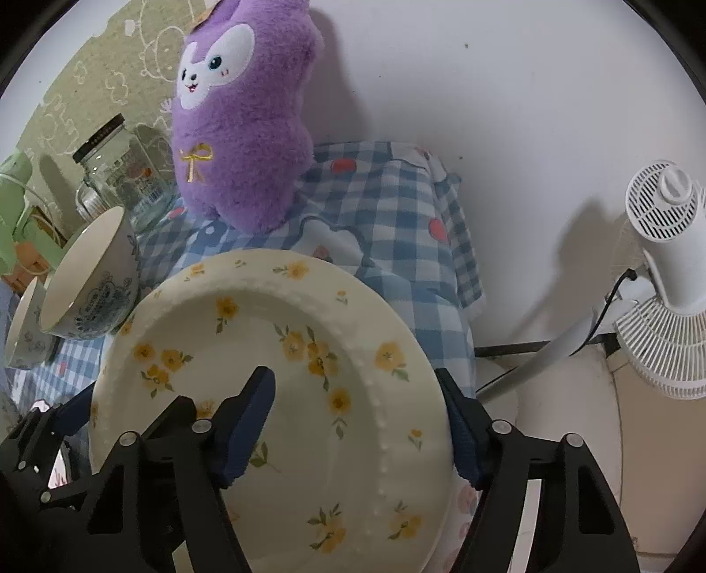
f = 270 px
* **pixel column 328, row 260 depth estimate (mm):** 168
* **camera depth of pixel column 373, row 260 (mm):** 160
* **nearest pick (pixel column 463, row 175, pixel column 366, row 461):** pixel column 366, row 461
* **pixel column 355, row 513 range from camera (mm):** 79
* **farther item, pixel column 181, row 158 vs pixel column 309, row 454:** pixel column 181, row 158
